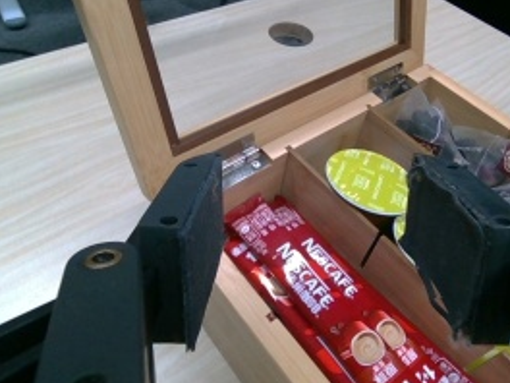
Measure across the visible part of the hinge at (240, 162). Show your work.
Actual size: about 2.0 cm
Edge pixels: (230, 144), (248, 175)
Apparent size = sqrt((248 - 230)^2 + (175 - 144)^2) = 36 px
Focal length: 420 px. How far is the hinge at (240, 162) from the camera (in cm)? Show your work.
Distance from the camera = focal length * actual size / apparent size = 420 * 2.0 / 36 = 23.3 cm
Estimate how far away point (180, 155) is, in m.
0.21
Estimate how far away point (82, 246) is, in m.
0.26
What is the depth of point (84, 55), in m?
0.39
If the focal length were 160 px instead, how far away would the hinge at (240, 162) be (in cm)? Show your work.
Distance from the camera = focal length * actual size / apparent size = 160 * 2.0 / 36 = 8.9 cm
